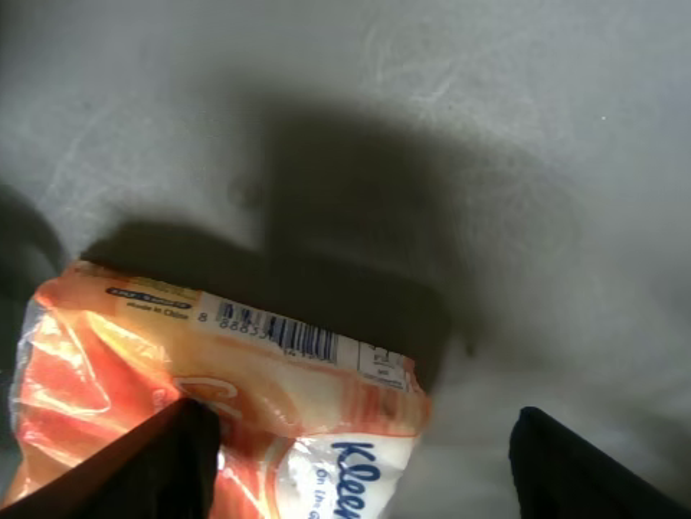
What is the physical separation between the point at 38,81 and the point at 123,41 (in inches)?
0.66

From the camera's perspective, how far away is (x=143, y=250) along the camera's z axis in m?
0.094

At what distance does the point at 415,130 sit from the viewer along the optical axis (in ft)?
0.292

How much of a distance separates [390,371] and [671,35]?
0.274ft

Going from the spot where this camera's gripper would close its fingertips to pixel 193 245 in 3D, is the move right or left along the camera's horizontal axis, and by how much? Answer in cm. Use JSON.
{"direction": "left", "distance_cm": 3.2}

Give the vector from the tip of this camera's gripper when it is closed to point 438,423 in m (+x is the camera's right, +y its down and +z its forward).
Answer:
(0.021, 0.006, 0.020)

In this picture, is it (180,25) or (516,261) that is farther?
(516,261)

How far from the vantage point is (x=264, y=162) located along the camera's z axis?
0.089 meters

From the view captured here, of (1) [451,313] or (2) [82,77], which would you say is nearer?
(2) [82,77]

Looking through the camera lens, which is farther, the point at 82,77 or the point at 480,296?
the point at 480,296

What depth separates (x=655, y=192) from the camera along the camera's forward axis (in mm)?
96

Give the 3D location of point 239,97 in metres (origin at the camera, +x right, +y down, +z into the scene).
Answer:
(-0.019, -0.029, 0.085)

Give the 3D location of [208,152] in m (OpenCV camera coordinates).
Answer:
(-0.026, -0.020, 0.088)

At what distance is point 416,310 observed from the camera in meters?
0.103

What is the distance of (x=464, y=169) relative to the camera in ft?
0.303

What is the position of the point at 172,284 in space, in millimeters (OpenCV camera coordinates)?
(-35, 5, 96)

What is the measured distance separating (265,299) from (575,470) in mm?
64

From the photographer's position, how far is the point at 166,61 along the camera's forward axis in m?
0.082

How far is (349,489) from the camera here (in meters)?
0.091

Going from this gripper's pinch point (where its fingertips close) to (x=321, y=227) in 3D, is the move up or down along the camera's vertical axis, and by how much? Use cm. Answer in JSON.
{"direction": "up", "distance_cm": 4.1}

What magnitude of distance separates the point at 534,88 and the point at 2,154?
0.325 ft

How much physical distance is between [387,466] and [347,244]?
0.044m

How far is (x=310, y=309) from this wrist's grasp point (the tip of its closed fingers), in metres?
0.026

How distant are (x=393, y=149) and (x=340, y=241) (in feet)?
0.070

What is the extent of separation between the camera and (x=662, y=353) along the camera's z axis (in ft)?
0.362
